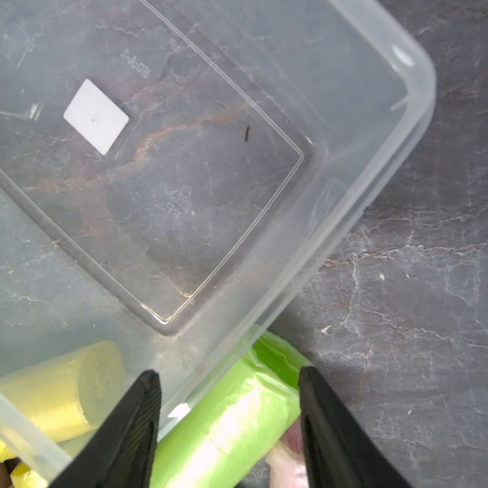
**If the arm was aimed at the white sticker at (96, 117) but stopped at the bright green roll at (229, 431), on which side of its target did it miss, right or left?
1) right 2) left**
1)

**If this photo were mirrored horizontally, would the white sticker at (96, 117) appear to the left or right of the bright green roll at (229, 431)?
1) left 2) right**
2)

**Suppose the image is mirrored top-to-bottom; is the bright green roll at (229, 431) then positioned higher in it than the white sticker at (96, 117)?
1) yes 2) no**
1)

